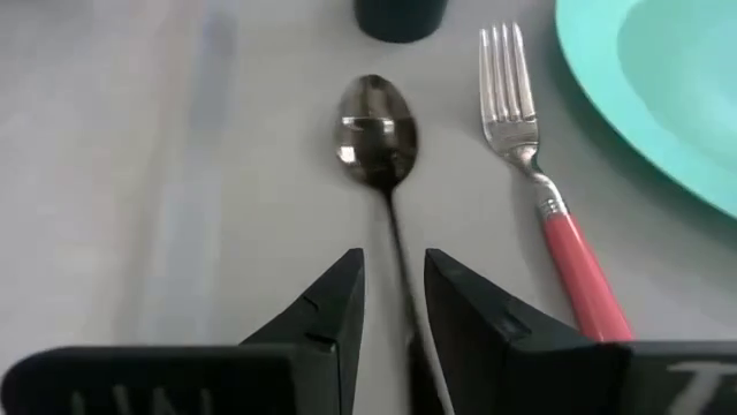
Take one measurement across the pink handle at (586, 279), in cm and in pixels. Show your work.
Actual size ≈ 1.5 cm
Edges: (567, 289), (602, 272)
Size in pixels = √((602 - 567)² + (289 - 272)²) = 39 px
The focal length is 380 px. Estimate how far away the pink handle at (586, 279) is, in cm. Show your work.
Depth = focal length × actual size / size in pixels = 380 × 1.5 / 39 = 14.6 cm
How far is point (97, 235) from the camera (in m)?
0.17
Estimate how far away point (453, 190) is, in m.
0.18
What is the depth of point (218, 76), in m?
0.22
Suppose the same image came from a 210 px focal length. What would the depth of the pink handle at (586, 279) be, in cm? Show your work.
Depth = focal length × actual size / size in pixels = 210 × 1.5 / 39 = 8.1 cm
